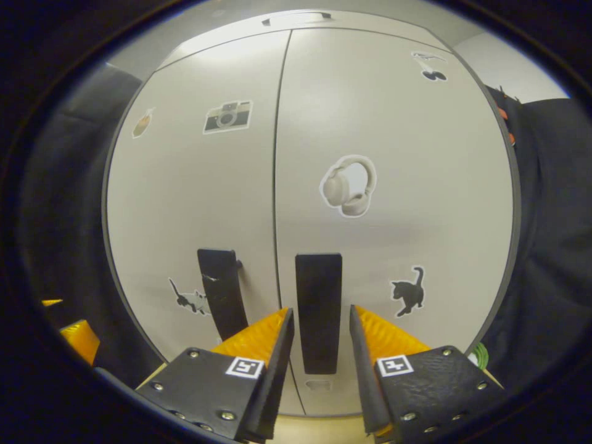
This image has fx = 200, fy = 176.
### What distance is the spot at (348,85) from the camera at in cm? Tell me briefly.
Depth: 11.9 cm.

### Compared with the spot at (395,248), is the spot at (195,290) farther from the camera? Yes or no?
Yes

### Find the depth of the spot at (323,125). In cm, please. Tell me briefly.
Roughly 12.2 cm.

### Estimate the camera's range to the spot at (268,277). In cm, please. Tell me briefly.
Depth: 13.5 cm.

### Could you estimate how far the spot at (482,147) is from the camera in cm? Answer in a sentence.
The depth is 10.6 cm.

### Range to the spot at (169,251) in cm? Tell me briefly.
14.7 cm.

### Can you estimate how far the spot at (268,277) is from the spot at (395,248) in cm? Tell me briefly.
Estimated: 9.1 cm.

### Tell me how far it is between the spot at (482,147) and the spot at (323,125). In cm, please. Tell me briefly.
~14.6 cm

